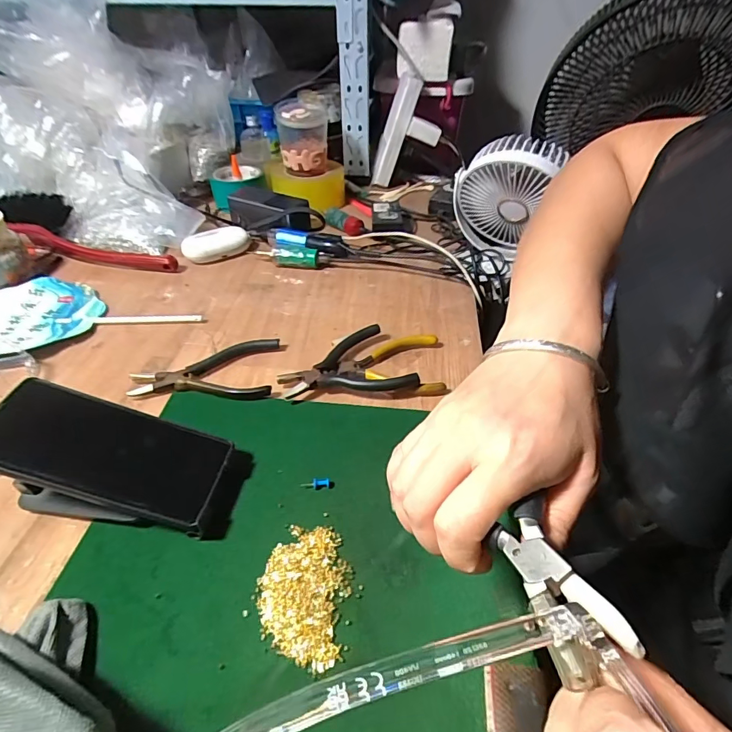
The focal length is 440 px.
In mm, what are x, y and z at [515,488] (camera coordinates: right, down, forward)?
(58, 48, 169)

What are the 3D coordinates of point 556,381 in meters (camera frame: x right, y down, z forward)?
(0.083, 0.007, 0.189)

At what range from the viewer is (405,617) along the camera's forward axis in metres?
0.277

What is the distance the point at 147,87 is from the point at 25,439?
28.53 inches

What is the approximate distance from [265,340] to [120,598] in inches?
10.14

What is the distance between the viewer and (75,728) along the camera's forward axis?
0.195 meters

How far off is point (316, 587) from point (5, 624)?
0.197 m

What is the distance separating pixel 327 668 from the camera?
0.256m

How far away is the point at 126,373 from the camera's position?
1.454 feet

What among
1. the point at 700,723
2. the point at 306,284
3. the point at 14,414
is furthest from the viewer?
the point at 306,284

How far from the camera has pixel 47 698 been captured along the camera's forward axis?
201 mm

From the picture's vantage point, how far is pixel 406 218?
0.704 meters

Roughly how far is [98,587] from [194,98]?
0.759m

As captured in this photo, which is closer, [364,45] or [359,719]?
[359,719]

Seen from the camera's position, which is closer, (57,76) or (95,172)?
(95,172)

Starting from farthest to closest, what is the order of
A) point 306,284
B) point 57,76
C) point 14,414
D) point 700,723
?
point 57,76, point 306,284, point 14,414, point 700,723

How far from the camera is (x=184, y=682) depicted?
0.253 m

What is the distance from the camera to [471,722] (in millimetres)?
240

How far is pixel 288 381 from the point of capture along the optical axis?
42.3 cm

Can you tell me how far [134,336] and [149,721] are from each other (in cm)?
36.7

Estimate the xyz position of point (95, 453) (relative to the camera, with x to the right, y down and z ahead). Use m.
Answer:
(-0.197, 0.063, 0.317)

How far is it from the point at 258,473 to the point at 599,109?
77.6cm

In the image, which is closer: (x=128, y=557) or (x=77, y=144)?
(x=128, y=557)
